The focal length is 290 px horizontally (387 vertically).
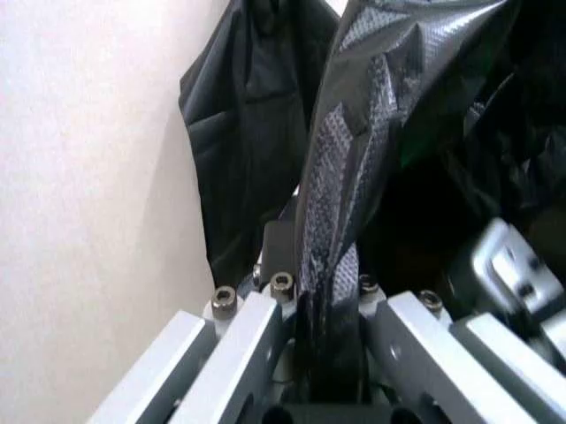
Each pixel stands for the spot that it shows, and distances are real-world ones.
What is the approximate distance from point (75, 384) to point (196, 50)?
0.370m

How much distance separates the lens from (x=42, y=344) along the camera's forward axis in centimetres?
35.6

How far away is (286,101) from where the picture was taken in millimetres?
395

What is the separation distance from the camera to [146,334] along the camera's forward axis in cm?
41.1

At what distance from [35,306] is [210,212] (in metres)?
0.232

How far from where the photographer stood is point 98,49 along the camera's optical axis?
320 mm

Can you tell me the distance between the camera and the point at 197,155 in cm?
31.2

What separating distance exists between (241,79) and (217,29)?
0.049m

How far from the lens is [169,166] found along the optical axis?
378 millimetres

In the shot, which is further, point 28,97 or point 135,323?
point 135,323

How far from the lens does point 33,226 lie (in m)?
0.328

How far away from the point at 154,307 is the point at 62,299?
10.9 cm

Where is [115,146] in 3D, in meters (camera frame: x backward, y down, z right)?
(-0.345, -0.061, -0.201)

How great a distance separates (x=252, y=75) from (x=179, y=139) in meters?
0.114

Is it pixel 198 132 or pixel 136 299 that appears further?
pixel 136 299

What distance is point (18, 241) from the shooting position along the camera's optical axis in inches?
12.80

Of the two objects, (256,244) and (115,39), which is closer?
(115,39)

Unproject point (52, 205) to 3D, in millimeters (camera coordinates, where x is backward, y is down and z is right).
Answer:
(-332, -7, -268)

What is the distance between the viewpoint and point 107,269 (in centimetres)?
37.2

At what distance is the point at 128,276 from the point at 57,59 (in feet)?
0.683

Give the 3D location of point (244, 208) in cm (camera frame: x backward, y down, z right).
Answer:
(-38.5, -0.5, -4.9)
